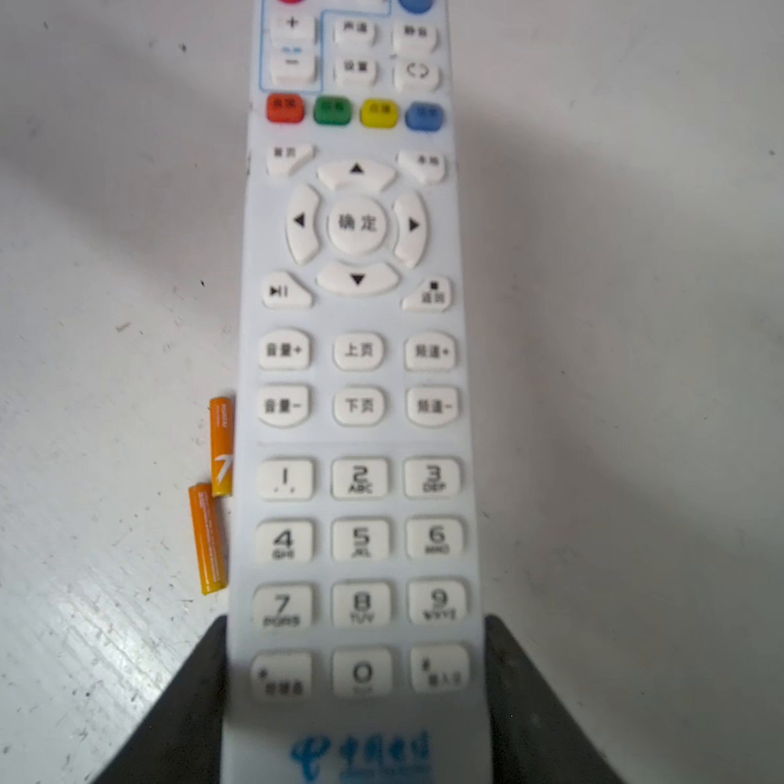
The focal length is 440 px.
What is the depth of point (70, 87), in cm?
29.2
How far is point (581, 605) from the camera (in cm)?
17.6
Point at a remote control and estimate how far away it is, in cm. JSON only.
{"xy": [354, 635], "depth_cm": 7.8}
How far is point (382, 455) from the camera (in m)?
0.085
